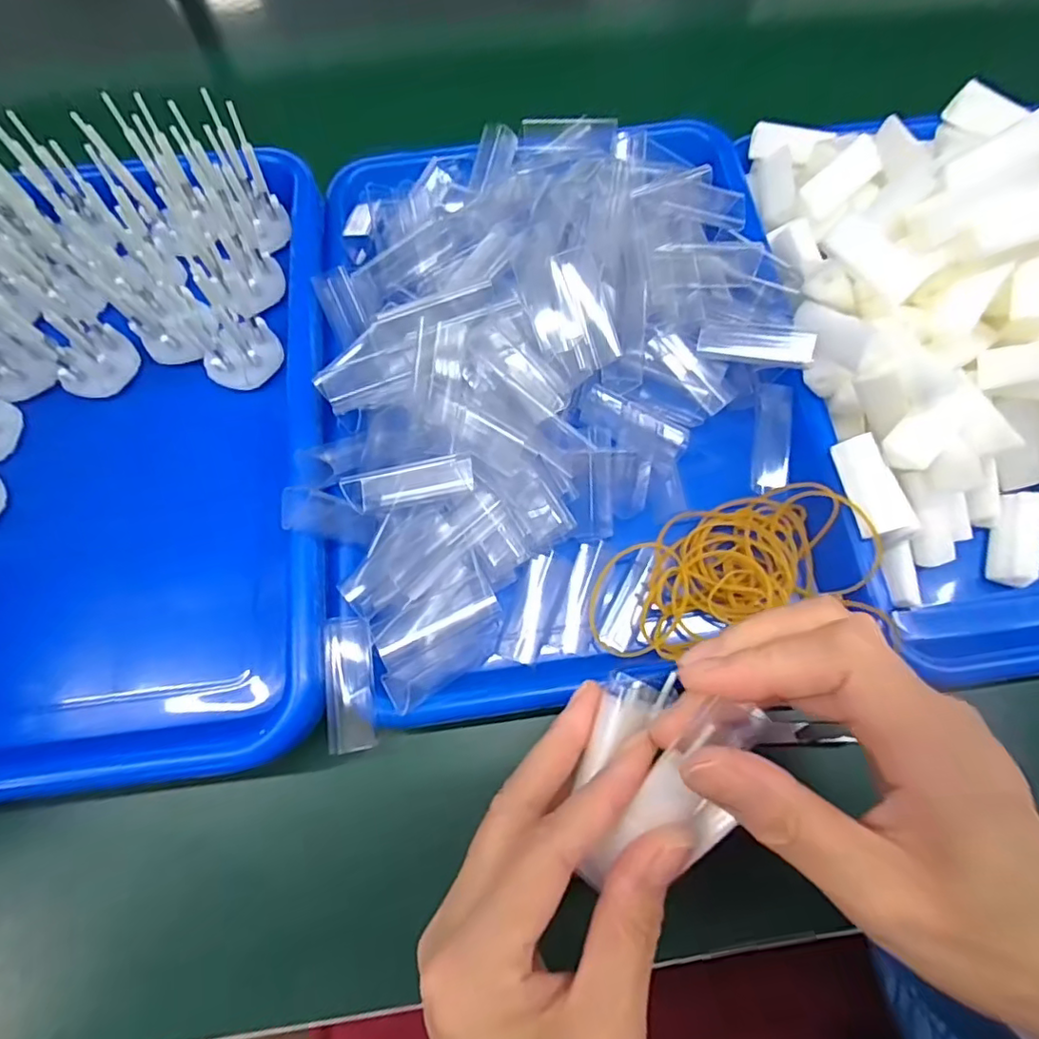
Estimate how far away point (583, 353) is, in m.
0.26
